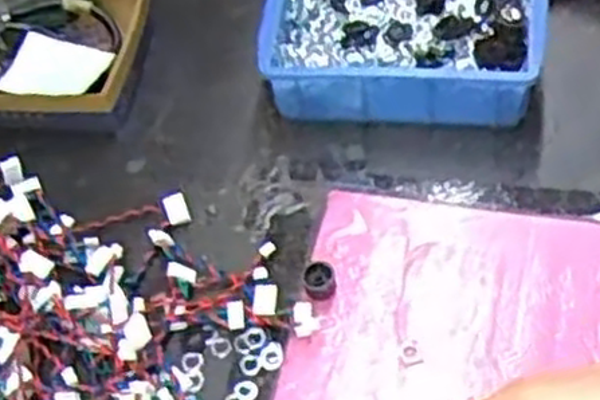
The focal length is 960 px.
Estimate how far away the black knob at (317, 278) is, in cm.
62.8
